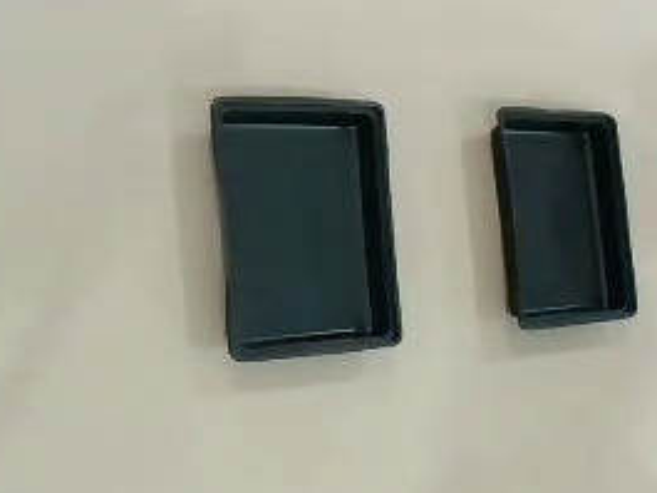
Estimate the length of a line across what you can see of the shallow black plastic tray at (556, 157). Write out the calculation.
Physical size ~ 18.8 cm
Edges: (551, 113), (574, 322)
Size in pixels = sqrt((574 - 551)**2 + (322 - 113)**2) = 210 px
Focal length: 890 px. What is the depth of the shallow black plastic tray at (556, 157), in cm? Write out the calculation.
Depth = focal length * physical size / size in pixels = 890 * 18.8 / 210 = 79.7 cm
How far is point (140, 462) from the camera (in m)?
0.617
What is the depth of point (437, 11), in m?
0.724
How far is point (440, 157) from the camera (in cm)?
72.8
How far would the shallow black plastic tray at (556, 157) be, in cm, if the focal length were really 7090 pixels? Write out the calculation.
Depth = focal length * physical size / size in pixels = 7090 * 18.8 / 210 = 634.7 cm
